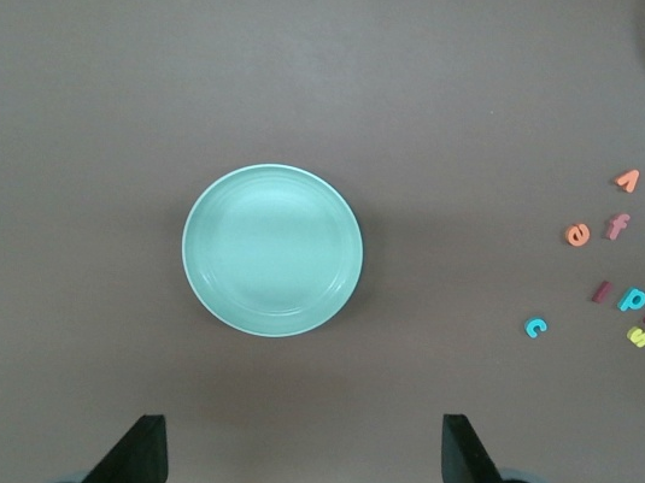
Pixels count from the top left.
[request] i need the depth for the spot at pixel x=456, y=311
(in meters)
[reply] ~0.561m
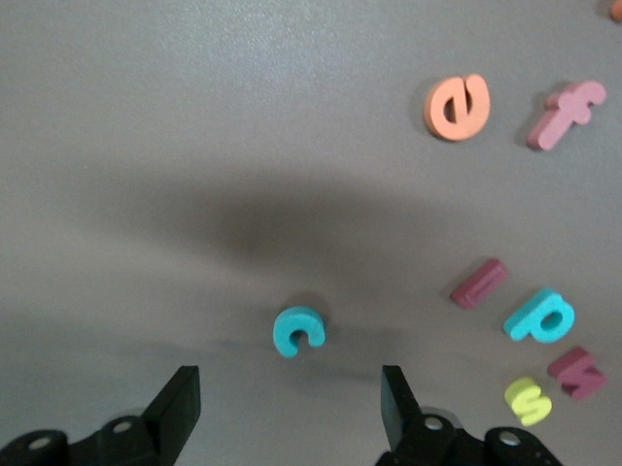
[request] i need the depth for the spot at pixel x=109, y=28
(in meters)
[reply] ~0.139m
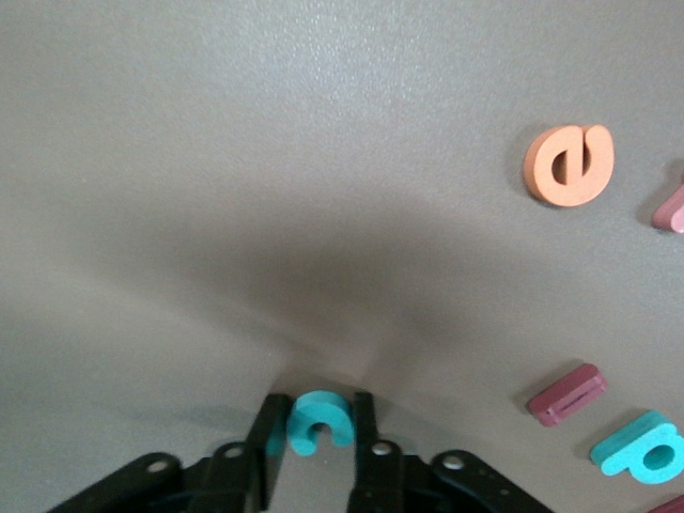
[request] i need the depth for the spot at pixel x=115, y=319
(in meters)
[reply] ~0.143m
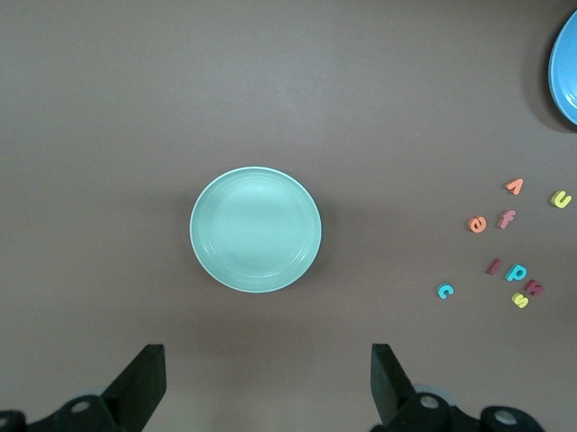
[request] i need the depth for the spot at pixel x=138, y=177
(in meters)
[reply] ~0.524m
